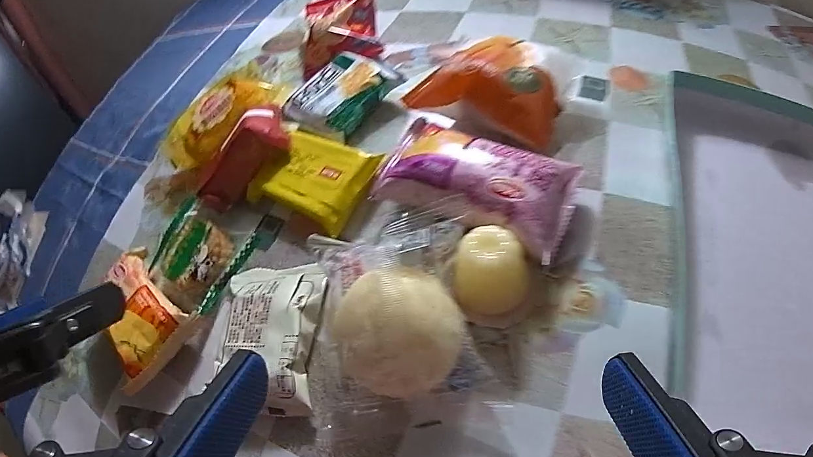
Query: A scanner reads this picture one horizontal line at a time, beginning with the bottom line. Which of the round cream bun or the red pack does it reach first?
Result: the round cream bun
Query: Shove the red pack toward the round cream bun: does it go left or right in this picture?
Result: right
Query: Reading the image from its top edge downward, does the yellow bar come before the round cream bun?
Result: yes
